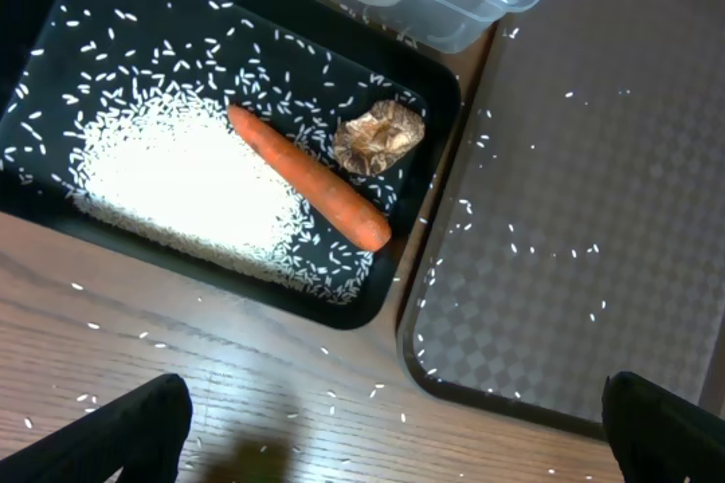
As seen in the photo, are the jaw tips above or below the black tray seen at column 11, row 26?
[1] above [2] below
[2] below

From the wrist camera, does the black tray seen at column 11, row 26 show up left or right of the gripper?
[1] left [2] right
[1] left

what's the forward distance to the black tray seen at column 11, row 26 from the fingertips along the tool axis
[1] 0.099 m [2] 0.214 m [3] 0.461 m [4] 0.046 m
[2] 0.214 m

